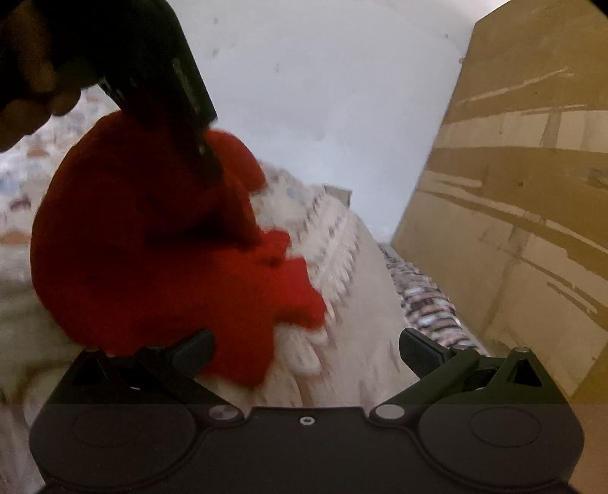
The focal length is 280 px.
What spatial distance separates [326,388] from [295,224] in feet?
1.432

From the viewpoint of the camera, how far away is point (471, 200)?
94.9 centimetres

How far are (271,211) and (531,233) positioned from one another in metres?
0.695

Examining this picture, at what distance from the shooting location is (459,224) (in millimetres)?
982

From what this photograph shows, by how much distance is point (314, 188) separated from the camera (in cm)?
84.0

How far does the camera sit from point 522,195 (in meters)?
0.670

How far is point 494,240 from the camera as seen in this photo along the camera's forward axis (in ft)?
2.484

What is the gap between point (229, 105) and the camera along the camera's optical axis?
1.362 m

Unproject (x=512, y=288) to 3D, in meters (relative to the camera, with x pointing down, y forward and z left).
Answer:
(0.072, 0.625, -0.557)

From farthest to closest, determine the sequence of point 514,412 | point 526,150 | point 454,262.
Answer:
point 454,262 > point 526,150 > point 514,412

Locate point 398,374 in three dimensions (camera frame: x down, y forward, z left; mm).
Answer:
(113, 261, -92)

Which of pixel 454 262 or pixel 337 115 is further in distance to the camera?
pixel 337 115

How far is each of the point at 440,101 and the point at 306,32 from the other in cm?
87.2

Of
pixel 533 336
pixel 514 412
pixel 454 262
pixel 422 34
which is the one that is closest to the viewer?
pixel 514 412

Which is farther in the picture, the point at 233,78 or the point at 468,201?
the point at 233,78

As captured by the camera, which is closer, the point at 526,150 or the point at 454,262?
the point at 526,150

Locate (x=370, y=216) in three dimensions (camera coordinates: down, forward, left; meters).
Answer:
(-0.260, 1.572, -0.357)

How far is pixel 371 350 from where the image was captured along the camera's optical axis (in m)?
0.284

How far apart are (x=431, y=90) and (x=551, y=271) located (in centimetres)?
132.8

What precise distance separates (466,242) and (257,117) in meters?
1.207

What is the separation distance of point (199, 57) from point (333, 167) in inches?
41.22

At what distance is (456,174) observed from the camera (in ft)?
3.613

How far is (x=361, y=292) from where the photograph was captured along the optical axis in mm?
431
